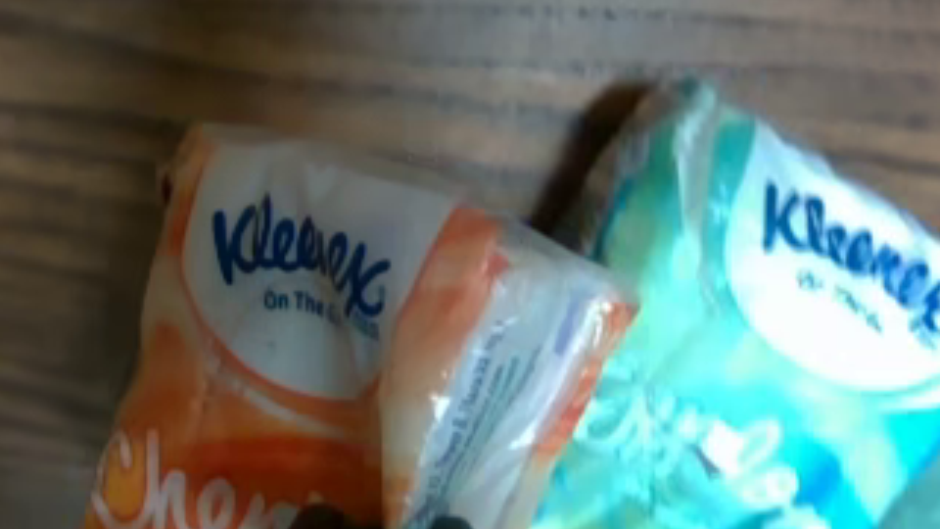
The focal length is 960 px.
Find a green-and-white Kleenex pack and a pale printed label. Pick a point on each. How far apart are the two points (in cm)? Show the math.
Green-and-white Kleenex pack: pixel (806, 362), depth ≈ 11.4 cm
Pale printed label: pixel (865, 298), depth ≈ 11.4 cm
Offset in the image plane ≈ 1.0 cm
Depth offset = 11.4 − 11.4 = 0.0 cm
Total distance = √(offset in the image plane² + depth offset²) = √(1.0² + 0.0²) = 1.0 cm
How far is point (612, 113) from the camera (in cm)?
13.9
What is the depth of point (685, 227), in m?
0.114
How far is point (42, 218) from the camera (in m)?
0.139
